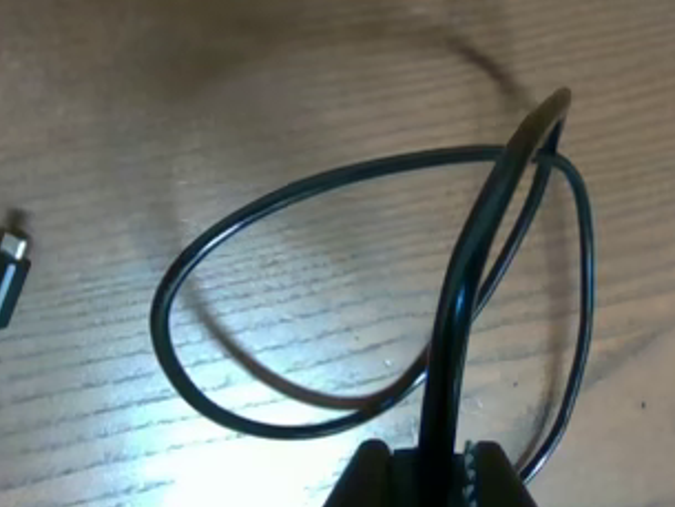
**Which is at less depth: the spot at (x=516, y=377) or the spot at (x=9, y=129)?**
The nearer one is the spot at (x=9, y=129).

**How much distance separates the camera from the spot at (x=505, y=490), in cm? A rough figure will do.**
Looks like 8 cm.

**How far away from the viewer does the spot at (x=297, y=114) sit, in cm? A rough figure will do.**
22 cm, roughly.

